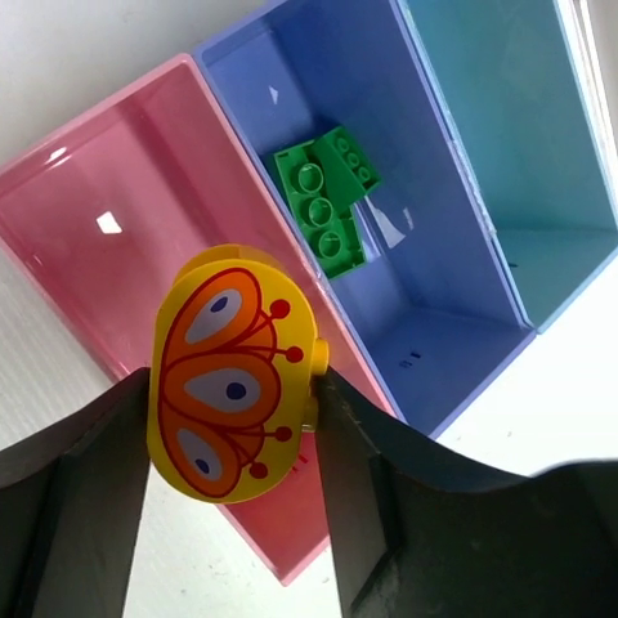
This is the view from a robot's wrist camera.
Suppose another picture is butted against this photo's left edge. Is the pink tray near (148,180) nearer that shared border than the opposite edge?
yes
If the left half of the photo were blacked out, could you still see the part of the pink tray near (148,180)?
no
